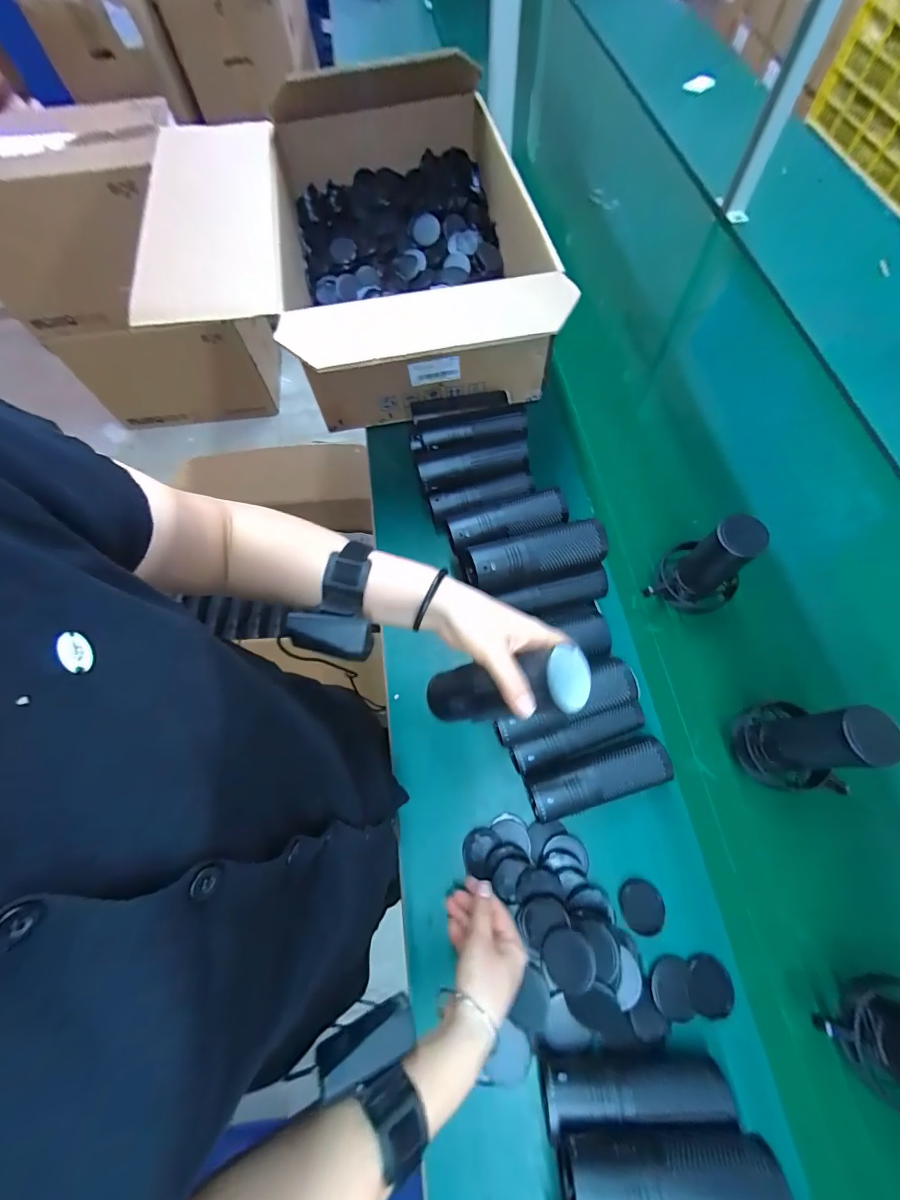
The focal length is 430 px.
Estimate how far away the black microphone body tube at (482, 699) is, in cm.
39.6
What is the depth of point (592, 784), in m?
0.481
